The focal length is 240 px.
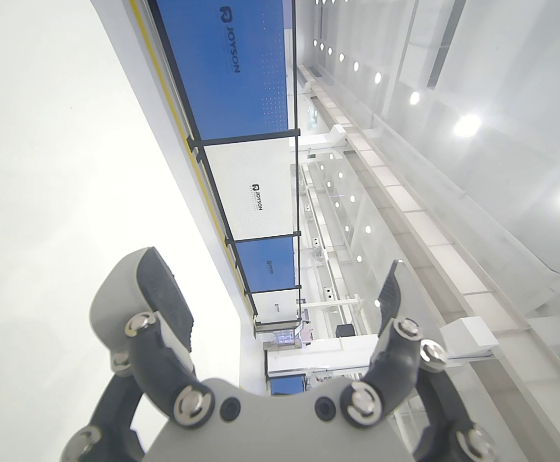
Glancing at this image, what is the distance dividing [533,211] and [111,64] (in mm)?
3495

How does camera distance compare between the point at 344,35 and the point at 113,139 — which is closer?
the point at 113,139

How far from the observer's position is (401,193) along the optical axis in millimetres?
4128

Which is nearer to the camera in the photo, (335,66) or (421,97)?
(421,97)

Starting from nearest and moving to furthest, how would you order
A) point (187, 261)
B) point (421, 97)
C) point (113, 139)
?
point (113, 139) < point (187, 261) < point (421, 97)

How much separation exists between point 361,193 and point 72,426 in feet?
18.758

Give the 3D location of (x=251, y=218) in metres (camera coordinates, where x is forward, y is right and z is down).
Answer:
(2.698, -0.334, -0.146)

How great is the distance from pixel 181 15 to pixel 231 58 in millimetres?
421

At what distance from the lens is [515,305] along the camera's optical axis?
250.3cm

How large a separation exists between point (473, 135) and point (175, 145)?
3.481 meters

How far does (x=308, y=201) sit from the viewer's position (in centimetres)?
681.6

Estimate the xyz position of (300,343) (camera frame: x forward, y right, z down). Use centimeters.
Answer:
(459.4, 42.7, 235.4)

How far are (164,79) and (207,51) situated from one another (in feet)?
1.302

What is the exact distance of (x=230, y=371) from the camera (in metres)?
0.740

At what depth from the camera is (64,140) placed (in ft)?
0.759

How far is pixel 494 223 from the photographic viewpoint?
8.951 feet

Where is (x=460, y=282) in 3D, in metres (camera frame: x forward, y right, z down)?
(2.930, 2.357, 0.668)

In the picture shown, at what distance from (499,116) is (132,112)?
3.673 metres

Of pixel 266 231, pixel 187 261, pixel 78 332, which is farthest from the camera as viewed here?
pixel 266 231

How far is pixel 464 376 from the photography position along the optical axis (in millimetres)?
2864

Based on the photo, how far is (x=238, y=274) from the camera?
3.544m

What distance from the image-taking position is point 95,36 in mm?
293

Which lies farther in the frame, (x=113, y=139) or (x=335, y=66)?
(x=335, y=66)
